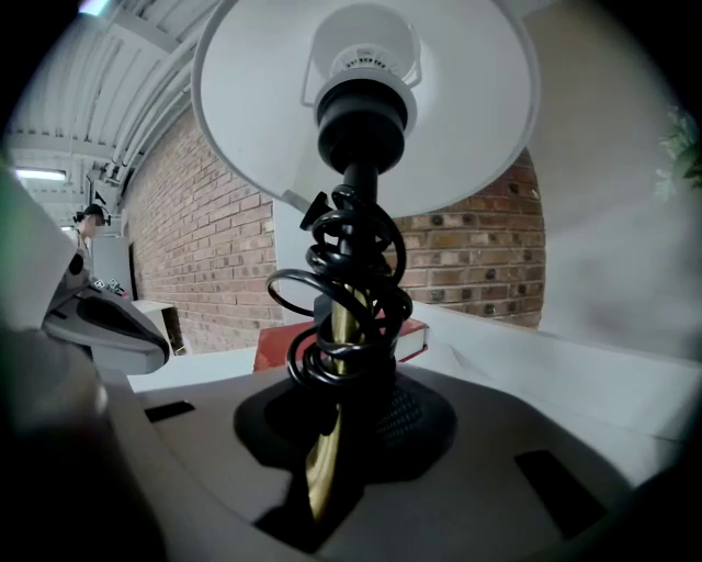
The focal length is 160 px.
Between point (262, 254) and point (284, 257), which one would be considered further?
point (262, 254)

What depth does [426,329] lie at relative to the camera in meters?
0.27

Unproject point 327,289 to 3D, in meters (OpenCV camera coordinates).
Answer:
(-0.011, 0.005, 0.071)

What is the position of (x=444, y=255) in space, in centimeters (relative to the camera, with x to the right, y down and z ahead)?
(29.1, -7.2, 47.9)

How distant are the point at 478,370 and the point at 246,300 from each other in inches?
31.88

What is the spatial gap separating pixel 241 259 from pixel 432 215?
0.76 m

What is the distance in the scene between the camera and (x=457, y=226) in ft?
1.50

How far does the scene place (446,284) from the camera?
1.603 ft

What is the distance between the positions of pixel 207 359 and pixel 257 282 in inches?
16.68

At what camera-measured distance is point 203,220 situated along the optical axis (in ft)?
2.23

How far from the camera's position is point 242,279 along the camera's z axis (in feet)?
2.15

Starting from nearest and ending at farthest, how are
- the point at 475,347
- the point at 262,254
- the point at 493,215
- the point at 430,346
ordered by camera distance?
the point at 475,347 < the point at 430,346 < the point at 493,215 < the point at 262,254

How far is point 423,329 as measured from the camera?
0.870ft

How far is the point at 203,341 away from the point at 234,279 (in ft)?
1.88

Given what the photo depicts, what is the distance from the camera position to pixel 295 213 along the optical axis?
32.3 centimetres

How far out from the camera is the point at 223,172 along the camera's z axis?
2.029 feet

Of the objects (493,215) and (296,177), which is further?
(493,215)

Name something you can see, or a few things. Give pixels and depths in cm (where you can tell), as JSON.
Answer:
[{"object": "cord coil", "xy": [342, 377]}, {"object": "brass stem", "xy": [338, 330], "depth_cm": 7.4}]
